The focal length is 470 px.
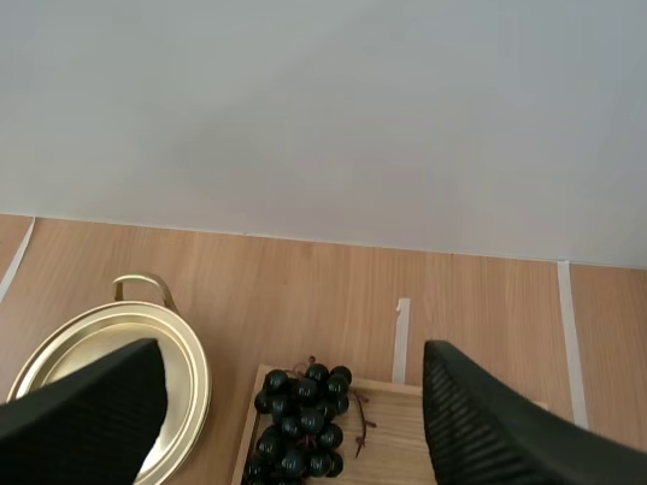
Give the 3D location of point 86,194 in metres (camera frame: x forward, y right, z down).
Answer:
(0.528, -0.263, -0.054)

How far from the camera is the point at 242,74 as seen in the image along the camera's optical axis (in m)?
0.329

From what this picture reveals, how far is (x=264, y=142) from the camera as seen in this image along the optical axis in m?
0.394

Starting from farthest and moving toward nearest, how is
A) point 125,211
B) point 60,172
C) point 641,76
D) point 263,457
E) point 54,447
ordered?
point 125,211 > point 60,172 > point 263,457 > point 641,76 > point 54,447

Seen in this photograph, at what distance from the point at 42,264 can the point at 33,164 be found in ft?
0.429

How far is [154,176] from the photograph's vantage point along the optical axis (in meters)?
0.471

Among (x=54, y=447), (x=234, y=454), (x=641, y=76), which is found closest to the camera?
(x=54, y=447)

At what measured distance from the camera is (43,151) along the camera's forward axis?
465 millimetres

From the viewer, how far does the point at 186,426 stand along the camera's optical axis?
37.9cm

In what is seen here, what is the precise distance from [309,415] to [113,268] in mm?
306

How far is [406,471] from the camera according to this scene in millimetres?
402

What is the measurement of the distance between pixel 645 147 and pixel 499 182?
4.26 inches

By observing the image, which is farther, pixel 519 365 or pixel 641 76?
pixel 519 365

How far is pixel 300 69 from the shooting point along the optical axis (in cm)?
31.6

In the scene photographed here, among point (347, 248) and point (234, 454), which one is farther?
point (347, 248)

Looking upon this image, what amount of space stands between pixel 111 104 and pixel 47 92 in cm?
5.2

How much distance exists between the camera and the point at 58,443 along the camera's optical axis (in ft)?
0.255

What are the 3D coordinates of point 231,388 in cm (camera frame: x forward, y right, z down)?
(46.5, -8.9, 14.3)

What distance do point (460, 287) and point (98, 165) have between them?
389 millimetres

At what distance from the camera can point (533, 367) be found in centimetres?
43.9

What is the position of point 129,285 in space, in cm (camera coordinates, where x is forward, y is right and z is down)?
(53.4, -21.7, 4.8)

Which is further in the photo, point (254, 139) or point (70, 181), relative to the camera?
point (70, 181)

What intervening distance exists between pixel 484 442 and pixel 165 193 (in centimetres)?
47.0
